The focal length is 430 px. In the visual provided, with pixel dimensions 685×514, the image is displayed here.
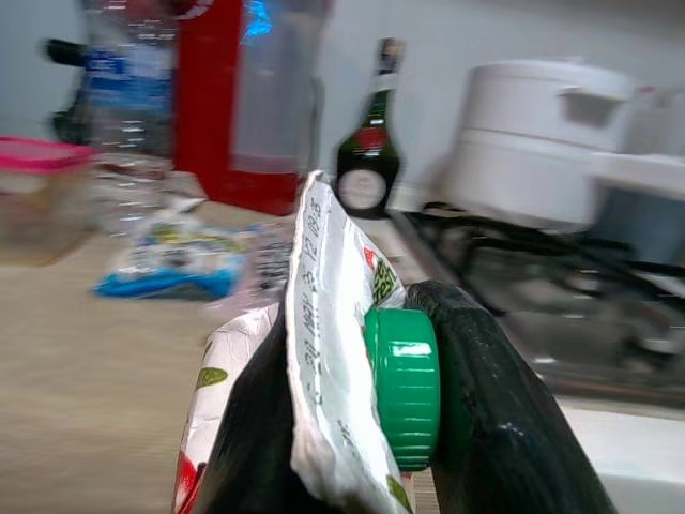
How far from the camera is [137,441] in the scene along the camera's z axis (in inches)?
6.29

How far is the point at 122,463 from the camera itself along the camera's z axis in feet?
0.52

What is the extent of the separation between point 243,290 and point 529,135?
37.6 centimetres

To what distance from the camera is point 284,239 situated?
12.02 inches

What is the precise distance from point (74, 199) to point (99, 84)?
0.311 feet

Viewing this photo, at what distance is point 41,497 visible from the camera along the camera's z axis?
15.6cm

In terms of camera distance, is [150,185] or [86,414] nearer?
[86,414]

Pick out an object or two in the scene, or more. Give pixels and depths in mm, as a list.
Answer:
- green screw cap (404, 389): 67 mm

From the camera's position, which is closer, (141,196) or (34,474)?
(34,474)

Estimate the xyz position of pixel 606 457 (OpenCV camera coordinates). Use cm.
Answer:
(11.7, 9.0, 18.9)

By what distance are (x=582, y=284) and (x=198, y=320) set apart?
314 millimetres

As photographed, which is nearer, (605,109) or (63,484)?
(63,484)

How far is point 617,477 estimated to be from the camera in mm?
184

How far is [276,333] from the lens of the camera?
6.5 cm

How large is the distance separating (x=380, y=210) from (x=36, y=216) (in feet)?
1.38

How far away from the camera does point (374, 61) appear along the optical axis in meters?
0.63

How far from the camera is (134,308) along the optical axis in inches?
8.98

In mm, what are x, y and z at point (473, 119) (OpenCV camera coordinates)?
(158, -158, 513)
